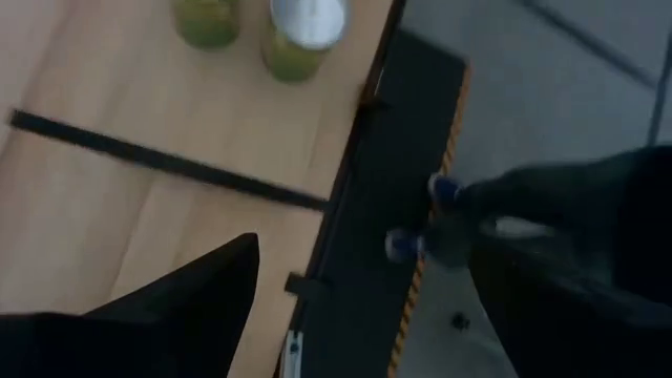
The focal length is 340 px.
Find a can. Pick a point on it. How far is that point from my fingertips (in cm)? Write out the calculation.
Where the fingertips would meet: pixel (369, 251), depth ≈ 11.0 cm
Can: pixel (206, 19), depth ≈ 29.2 cm
Forward = object depth - fingertip depth = 29.2 - 11.0 = 18.2 cm
Right of the fingertips ≈ -12.4 cm
Down from the fingertips ≈ -16.9 cm
Distance = sqrt(forward^2 + right^2 + down^2) = sqrt(18.2^2 + (-12.4)^2 + (-16.9)^2) = 27.8 cm
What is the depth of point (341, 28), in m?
0.30
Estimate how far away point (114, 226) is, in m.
0.36
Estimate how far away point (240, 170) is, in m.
0.36
